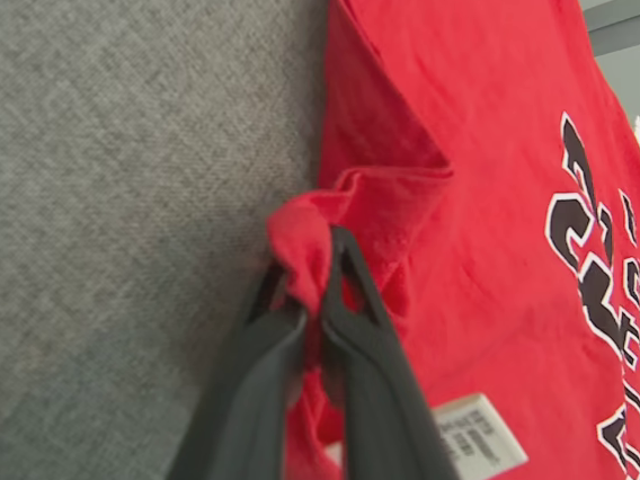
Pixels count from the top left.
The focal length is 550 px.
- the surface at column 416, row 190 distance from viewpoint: 0.120 m
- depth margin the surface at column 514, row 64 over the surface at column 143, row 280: 0.116 m
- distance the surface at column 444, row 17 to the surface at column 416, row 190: 0.078 m
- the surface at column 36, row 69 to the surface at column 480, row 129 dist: 0.138 m
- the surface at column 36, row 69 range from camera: 0.077 m
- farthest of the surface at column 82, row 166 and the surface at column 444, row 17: the surface at column 444, row 17
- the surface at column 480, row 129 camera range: 0.179 m
